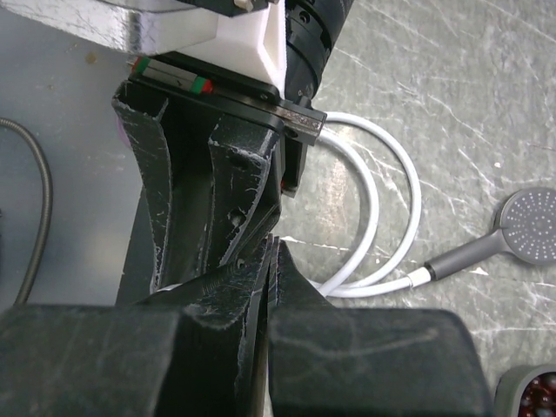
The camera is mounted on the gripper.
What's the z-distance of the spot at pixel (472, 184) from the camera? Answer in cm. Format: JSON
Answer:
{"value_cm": 54.2}
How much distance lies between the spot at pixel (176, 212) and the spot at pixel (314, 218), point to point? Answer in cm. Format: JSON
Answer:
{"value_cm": 38.4}
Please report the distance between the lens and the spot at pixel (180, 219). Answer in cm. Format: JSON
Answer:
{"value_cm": 16.1}
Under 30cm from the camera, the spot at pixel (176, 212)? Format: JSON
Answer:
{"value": true}
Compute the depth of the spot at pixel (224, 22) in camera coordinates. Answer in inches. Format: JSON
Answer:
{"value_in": 3.9}
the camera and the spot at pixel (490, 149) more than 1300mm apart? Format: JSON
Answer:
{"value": false}
